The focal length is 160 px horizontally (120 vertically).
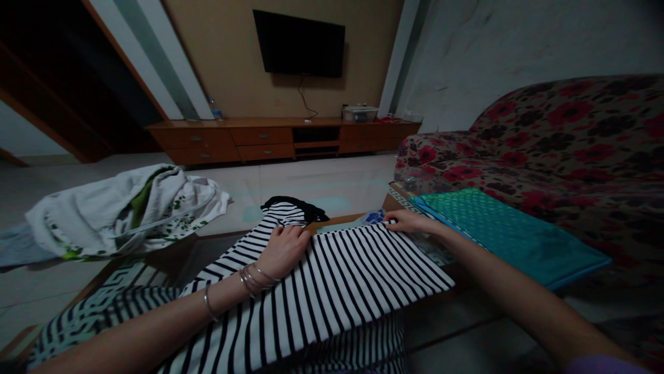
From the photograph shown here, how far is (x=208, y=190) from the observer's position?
45.6cm

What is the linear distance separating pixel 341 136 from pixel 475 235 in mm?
1610

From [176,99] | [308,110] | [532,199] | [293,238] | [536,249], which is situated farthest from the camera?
[308,110]

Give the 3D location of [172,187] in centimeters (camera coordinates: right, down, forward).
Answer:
(-39.4, -1.7, 39.2)

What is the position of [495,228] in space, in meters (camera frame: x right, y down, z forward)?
(0.397, 0.118, 0.399)

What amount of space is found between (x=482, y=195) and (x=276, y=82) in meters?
2.004

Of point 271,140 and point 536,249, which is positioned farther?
point 271,140

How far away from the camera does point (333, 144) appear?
1732mm

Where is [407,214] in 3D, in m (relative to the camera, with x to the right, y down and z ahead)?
(0.159, 0.064, 0.352)

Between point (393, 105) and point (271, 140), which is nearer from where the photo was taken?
point (271, 140)

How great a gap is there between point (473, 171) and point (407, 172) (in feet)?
1.242

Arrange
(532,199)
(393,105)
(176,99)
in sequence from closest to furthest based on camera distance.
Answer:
(532,199) < (176,99) < (393,105)

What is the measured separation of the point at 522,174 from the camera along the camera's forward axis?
2.623 ft

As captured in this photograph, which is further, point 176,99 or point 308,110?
point 308,110

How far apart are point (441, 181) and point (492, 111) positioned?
795 mm

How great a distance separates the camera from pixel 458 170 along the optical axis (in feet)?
2.781

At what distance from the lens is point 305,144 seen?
5.385 ft

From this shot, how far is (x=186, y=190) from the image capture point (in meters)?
0.404

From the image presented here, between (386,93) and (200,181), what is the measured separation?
2230 millimetres

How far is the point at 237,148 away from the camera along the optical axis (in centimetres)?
148.5

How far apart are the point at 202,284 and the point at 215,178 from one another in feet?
6.641

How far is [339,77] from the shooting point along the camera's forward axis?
1725 mm

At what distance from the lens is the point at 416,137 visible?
102.1 centimetres
